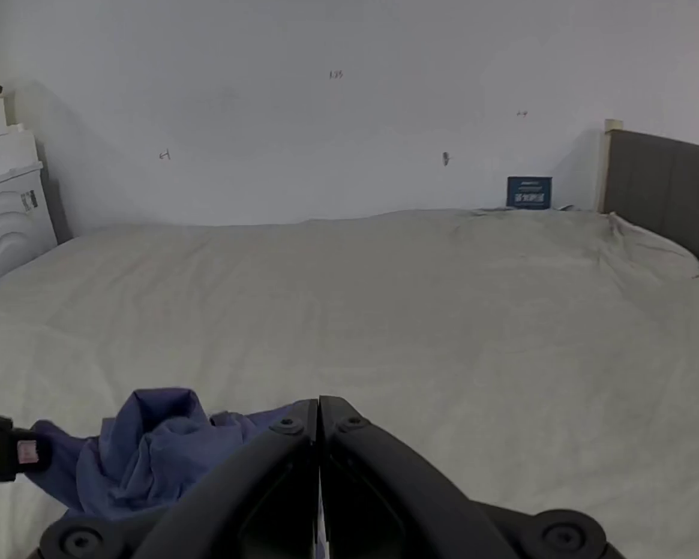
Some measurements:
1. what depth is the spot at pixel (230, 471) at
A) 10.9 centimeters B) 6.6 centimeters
B)
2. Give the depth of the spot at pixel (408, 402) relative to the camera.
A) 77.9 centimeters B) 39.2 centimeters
B)
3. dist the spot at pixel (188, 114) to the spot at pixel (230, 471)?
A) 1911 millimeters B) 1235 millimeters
B)
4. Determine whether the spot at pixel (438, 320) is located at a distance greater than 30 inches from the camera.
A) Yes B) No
B)
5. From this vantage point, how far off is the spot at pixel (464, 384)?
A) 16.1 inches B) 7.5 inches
A)
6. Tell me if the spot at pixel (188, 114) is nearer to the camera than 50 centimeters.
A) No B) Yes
A)
